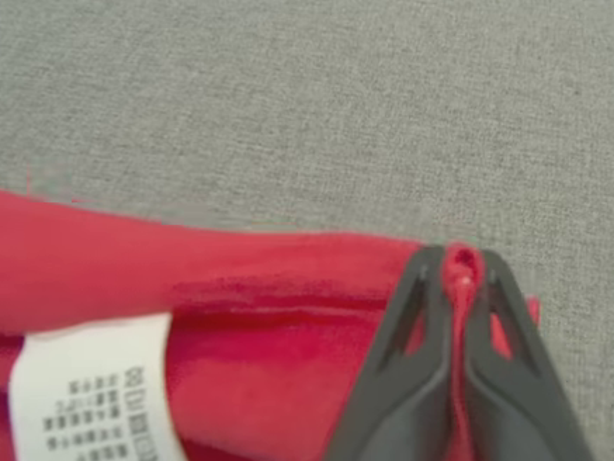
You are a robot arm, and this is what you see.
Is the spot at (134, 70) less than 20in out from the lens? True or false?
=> True.
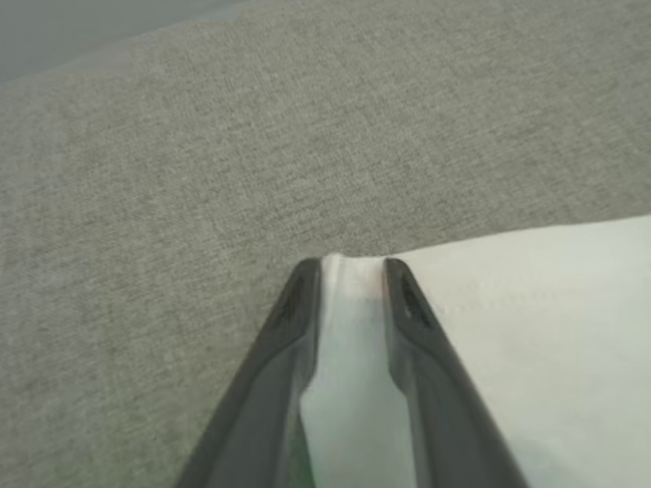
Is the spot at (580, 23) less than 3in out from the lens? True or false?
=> False.
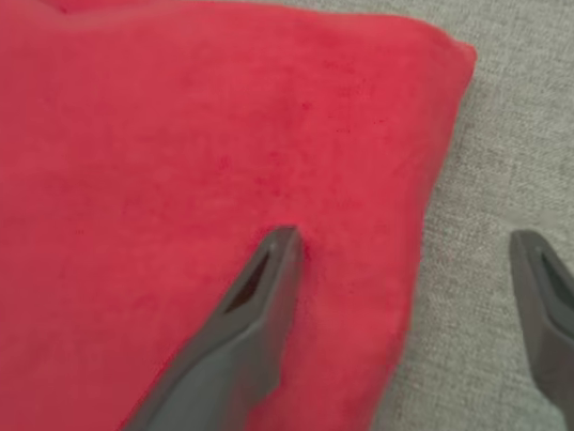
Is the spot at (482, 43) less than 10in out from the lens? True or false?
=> True.
